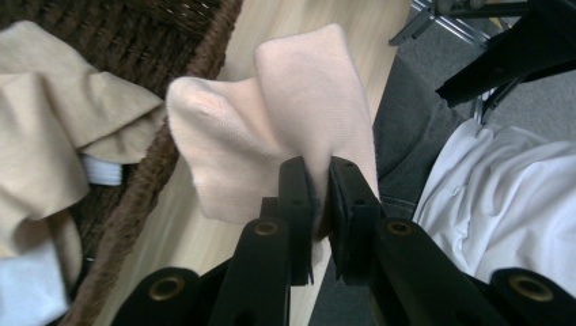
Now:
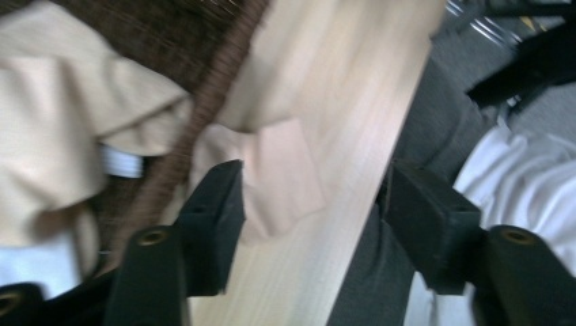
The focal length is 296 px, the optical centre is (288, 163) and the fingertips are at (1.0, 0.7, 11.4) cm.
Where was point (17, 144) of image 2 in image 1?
[0, 158]
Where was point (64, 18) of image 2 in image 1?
[41, 36]
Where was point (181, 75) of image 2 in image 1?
[157, 85]
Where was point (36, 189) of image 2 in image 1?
[20, 200]
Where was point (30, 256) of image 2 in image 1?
[17, 266]
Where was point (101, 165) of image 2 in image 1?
[83, 174]
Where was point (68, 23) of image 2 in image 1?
[45, 41]
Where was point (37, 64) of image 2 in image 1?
[14, 80]
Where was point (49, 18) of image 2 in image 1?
[26, 36]
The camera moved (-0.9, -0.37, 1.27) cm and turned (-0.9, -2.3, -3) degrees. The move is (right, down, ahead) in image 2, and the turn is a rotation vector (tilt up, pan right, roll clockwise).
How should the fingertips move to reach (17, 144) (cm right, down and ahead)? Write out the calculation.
Match in image 1: (0, 158)
Lens distortion: small
Without the rotation = (0, 158) rotated by (0.9, 2.3, 3) degrees = (23, 139)
Shift in x = 23 - 17 = 6 px, too small to triangulate
Estimated depth ≈ 15.1 cm
Right of the camera ≈ -14.0 cm
Down from the camera ≈ -1.0 cm
Offset = (right, down, depth) - fingertips = (-14.0, -1.0, 15.1) - (1.0, 0.7, 11.4) = (-15.0, -1.7, 3.7) cm
If I closed now, would that point be between the fingertips? no
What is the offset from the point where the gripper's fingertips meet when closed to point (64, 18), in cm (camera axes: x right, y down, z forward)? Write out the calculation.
Match in image 1: (41, 36)
Lens distortion: small
Without the rotation = (41, 36) rotated by (0.9, 2.3, 3) degrees = (66, 22)
Shift in y = 22 - 18 = 4 px, too small to triangulate
Estimated depth ≈ 17.8 cm
Right of the camera ≈ -13.6 cm
Down from the camera ≈ -8.8 cm
Offset = (right, down, depth) - fingertips = (-13.6, -8.8, 17.8) - (1.0, 0.7, 11.4) = (-14.6, -9.5, 6.4) cm
If I closed now, would that point be between the fingertips? no
